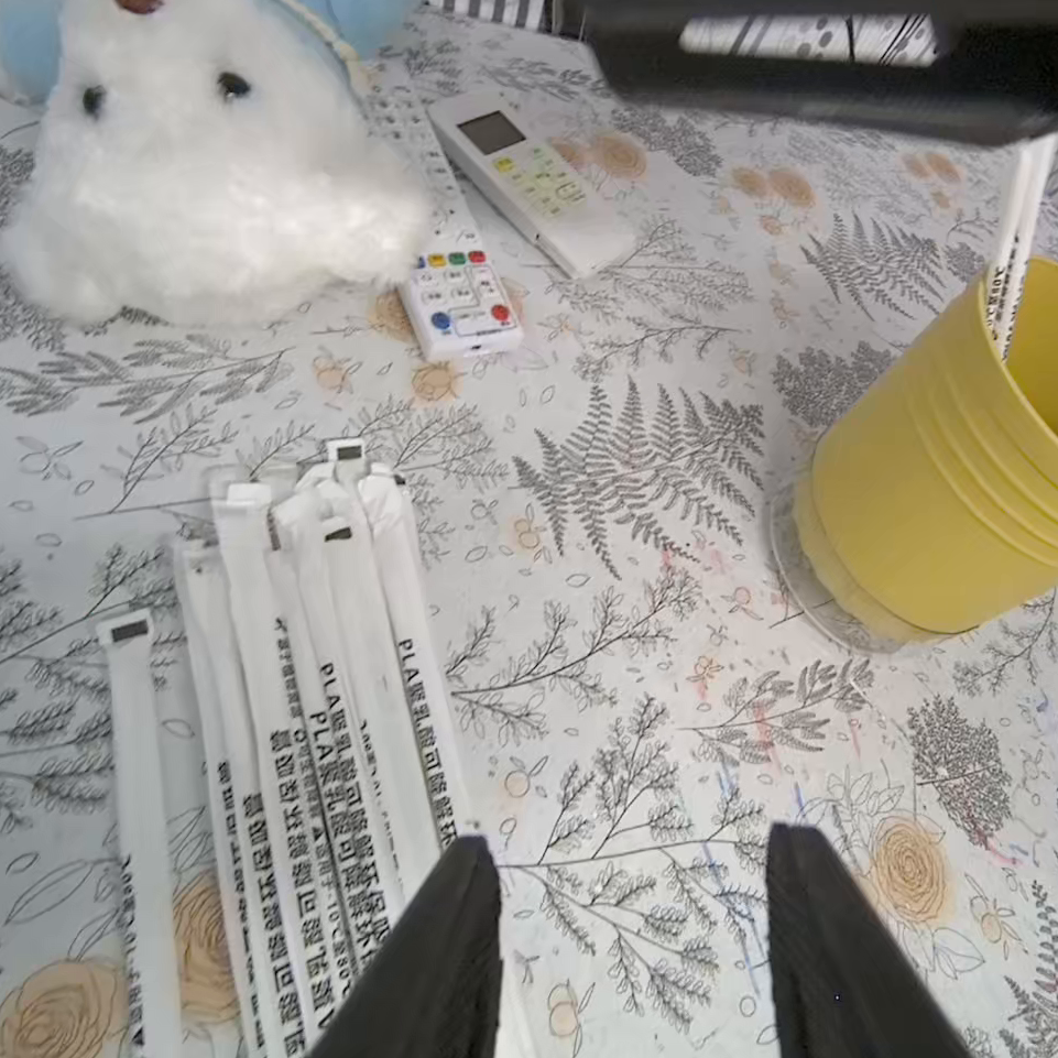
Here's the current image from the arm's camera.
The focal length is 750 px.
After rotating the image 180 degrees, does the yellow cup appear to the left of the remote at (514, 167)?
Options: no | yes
yes
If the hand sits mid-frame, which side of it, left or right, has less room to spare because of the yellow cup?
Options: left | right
right
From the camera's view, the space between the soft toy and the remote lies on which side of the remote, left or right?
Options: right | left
left
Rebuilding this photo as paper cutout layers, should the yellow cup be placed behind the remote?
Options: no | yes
no
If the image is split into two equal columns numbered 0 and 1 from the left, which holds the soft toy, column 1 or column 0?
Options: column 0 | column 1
column 0
